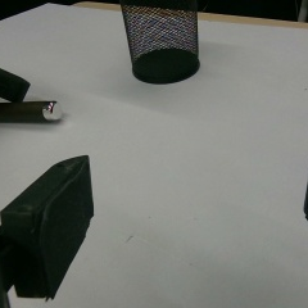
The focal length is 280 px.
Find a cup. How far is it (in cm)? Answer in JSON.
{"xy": [159, 39], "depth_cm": 28.2}
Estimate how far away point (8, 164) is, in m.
0.239
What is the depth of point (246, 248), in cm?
16.7
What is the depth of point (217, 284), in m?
0.153
